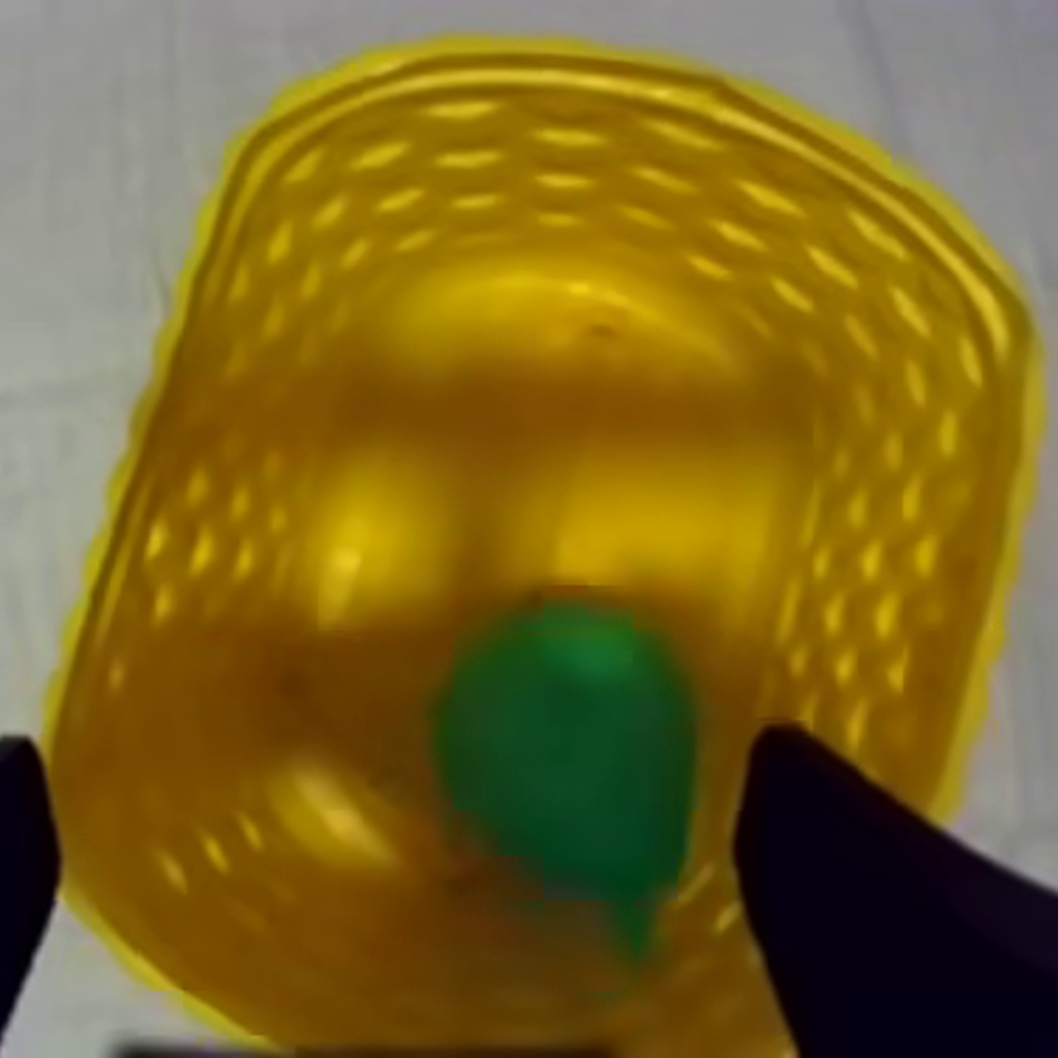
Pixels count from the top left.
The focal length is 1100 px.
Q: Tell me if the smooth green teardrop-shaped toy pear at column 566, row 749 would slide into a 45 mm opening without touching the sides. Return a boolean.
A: False
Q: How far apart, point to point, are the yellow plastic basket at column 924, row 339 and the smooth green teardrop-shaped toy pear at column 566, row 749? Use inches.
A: The distance is about 5.0 in.
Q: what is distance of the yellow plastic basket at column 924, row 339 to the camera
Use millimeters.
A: Around 236 mm.
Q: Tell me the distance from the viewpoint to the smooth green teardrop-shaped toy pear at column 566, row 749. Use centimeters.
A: The depth is 24.6 cm.
